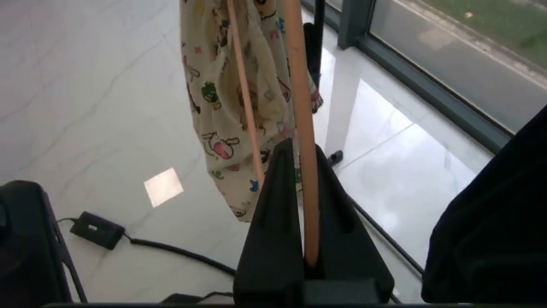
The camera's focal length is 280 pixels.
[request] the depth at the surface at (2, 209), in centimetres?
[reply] Somewhere near 35.7 centimetres.
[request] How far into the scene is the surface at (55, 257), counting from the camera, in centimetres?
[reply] The camera is 34.4 centimetres from the surface at (55, 257).
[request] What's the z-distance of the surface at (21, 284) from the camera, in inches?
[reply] Approximately 12.6 inches.
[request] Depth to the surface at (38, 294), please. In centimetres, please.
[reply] 31.6 centimetres, roughly.
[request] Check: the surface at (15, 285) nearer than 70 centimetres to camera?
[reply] Yep.
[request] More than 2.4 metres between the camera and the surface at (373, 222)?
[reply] Nope.
